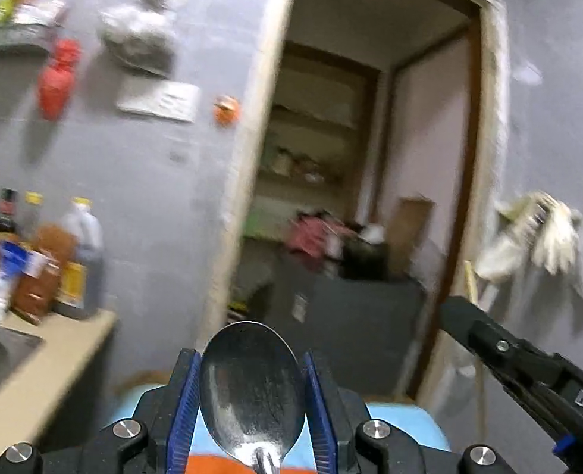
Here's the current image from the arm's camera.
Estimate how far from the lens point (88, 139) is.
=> About 0.72 meters from the camera.
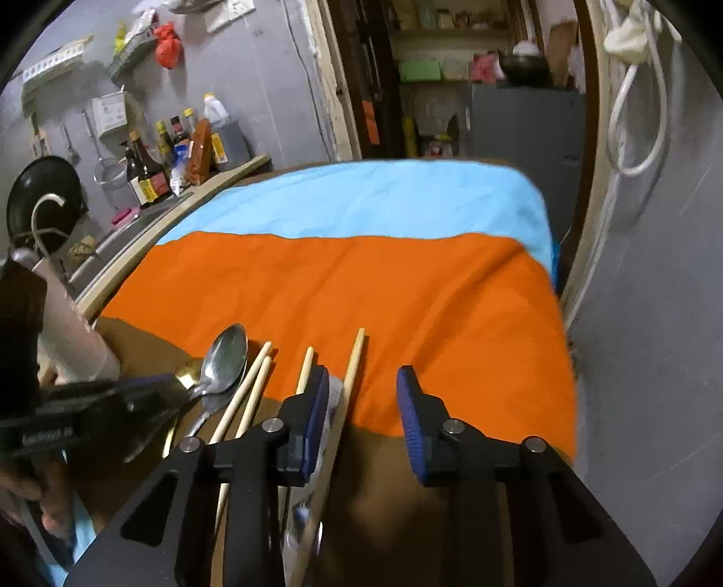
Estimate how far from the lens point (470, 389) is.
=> About 0.13 meters from the camera.
